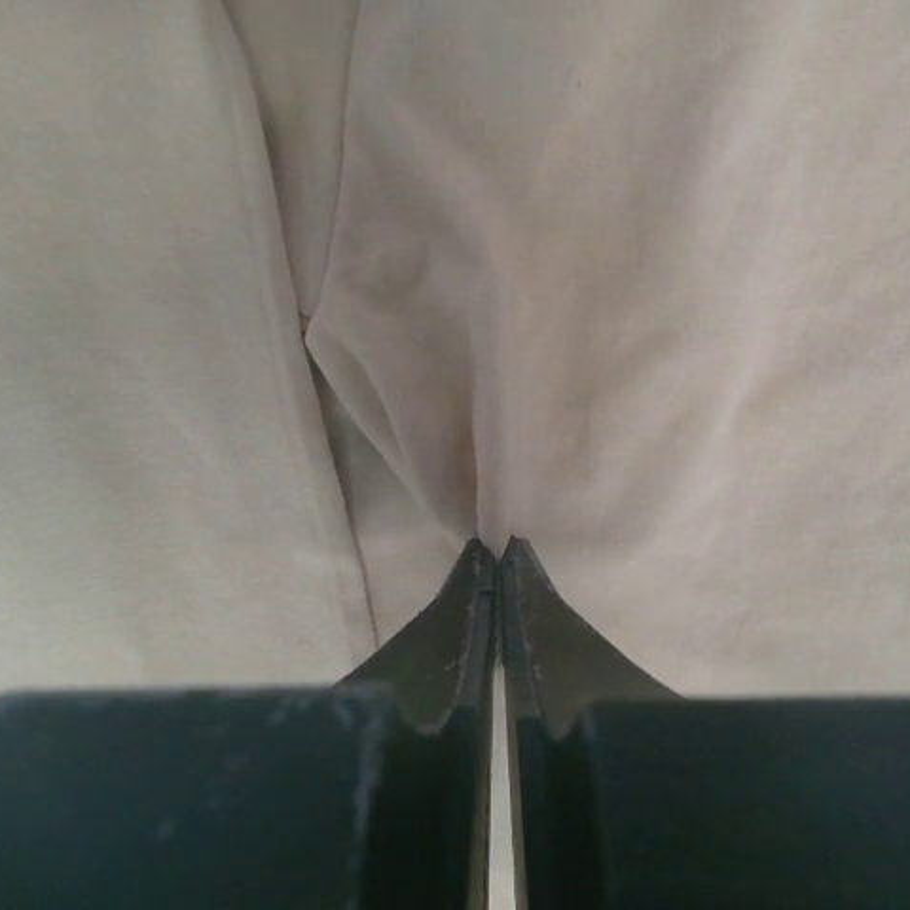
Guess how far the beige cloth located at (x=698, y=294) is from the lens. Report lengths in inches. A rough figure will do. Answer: 6 in.
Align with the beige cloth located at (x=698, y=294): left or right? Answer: Right.
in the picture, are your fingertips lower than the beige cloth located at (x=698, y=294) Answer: Yes.
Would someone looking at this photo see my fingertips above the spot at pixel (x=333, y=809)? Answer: Yes.
